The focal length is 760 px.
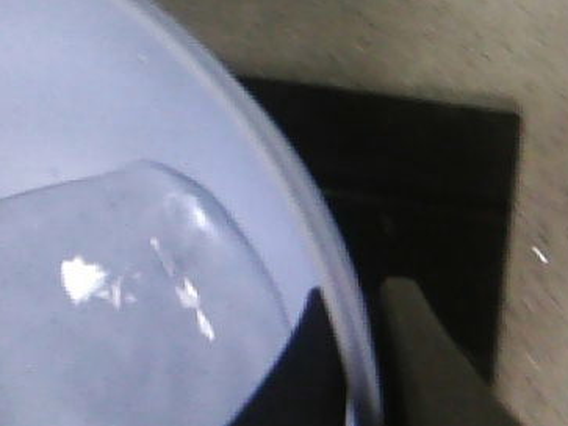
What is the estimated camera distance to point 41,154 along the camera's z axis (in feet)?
0.522

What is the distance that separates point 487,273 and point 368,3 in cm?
14.6

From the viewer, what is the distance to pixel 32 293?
0.538ft

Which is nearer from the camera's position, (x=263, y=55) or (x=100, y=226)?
(x=100, y=226)

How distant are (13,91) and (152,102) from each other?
0.085 feet

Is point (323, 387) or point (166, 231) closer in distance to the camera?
point (323, 387)

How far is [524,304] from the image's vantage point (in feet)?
1.057

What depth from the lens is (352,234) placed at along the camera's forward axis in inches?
13.55

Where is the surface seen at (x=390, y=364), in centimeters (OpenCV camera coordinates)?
(1.3, 1.8, 9.5)

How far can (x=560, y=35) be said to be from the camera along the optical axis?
34.5 centimetres

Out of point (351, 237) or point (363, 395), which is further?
point (351, 237)

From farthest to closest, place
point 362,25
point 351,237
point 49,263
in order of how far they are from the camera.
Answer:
1. point 362,25
2. point 351,237
3. point 49,263

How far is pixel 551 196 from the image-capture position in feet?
1.083

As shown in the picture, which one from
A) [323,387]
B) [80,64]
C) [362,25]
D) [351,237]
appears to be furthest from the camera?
[362,25]

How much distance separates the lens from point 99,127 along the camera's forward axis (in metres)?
0.152

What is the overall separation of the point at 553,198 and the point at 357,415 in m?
0.260

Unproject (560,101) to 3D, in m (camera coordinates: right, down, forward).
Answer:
(0.127, -0.051, 0.338)

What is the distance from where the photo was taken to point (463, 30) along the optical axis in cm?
35.7

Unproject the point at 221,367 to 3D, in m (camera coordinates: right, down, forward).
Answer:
(-0.012, 0.029, 0.155)

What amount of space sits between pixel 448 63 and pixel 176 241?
0.236 metres

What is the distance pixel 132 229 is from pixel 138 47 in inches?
1.53

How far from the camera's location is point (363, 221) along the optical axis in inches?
13.54

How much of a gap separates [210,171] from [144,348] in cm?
3.7
